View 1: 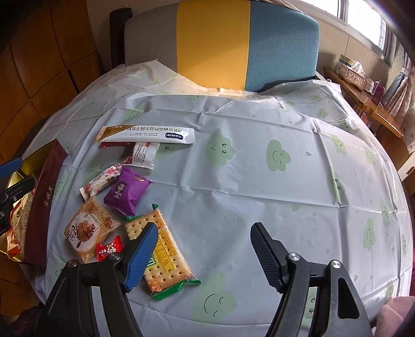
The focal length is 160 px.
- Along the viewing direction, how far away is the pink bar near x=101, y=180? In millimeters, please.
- 206mm.
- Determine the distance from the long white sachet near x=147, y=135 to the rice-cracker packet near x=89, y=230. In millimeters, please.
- 171mm.
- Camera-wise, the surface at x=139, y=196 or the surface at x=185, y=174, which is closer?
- The surface at x=139, y=196.
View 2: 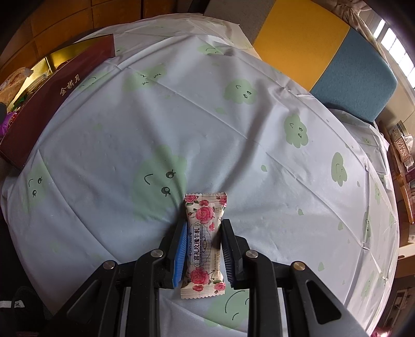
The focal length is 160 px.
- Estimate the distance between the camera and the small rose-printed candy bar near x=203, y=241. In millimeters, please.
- 105mm.
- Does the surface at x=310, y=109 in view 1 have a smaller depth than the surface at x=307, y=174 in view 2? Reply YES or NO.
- NO.
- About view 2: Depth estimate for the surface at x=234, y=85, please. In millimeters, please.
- 192mm.
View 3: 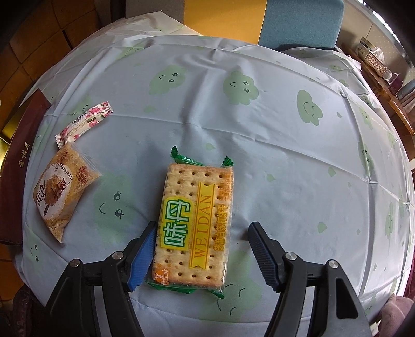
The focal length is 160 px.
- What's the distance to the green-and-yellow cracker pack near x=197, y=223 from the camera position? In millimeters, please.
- 100mm.
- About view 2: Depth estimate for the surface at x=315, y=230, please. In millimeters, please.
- 136mm.
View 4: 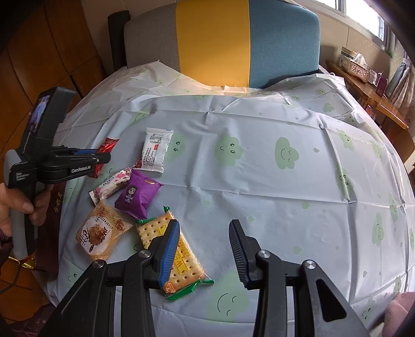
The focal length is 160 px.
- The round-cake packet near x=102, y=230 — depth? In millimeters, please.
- 171mm.
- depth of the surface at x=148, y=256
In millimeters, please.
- 74mm.
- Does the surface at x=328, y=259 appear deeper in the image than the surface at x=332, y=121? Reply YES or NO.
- NO.
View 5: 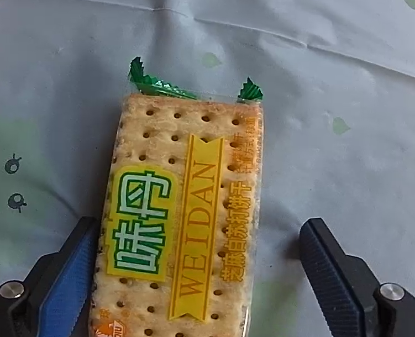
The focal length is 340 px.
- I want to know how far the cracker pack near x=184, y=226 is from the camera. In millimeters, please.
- 101mm.
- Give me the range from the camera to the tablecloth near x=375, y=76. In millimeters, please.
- 137mm.
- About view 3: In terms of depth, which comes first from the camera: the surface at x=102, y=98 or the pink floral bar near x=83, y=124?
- The pink floral bar near x=83, y=124.
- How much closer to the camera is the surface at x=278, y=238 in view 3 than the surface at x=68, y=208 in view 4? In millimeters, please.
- 106mm.
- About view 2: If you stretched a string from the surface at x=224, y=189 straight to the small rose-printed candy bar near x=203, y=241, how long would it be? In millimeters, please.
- 49mm.
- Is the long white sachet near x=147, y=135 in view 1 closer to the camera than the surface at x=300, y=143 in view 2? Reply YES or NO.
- NO.
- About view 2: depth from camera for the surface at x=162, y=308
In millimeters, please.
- 88mm.
